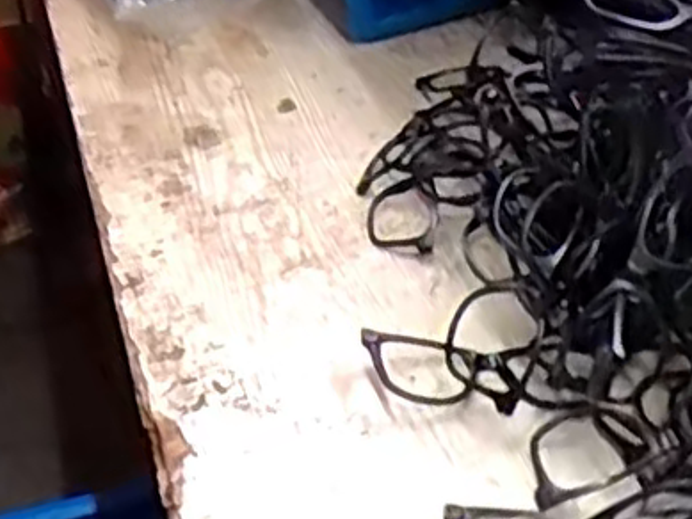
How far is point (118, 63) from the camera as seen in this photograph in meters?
0.97

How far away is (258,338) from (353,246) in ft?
0.39

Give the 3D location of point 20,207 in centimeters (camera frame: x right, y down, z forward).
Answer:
(-65.2, -10.6, 212.2)

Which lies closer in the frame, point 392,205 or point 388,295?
point 388,295

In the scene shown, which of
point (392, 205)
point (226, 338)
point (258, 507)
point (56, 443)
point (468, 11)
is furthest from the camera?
point (56, 443)

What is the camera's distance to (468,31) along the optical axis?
101.3 cm

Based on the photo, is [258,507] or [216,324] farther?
[216,324]

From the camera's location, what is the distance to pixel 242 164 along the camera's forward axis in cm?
86.4

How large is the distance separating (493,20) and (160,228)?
0.40 m

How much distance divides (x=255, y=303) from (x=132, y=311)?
81mm

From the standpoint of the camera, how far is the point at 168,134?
0.90 meters

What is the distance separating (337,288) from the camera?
733mm

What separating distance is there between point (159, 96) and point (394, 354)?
39.1 cm

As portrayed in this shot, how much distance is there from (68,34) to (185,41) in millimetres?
116

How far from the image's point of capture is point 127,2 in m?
0.95

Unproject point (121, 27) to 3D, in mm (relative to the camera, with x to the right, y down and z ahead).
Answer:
(-221, -228, 1027)

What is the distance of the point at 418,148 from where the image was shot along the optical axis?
830 mm

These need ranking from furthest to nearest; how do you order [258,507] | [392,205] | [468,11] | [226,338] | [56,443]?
[56,443] → [468,11] → [392,205] → [226,338] → [258,507]

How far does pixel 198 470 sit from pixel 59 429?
1398 mm

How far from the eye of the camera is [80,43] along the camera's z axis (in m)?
1.02

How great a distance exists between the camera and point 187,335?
2.270 ft

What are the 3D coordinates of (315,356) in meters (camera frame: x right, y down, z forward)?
(-0.019, 0.060, 0.671)

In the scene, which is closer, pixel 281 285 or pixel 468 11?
pixel 281 285
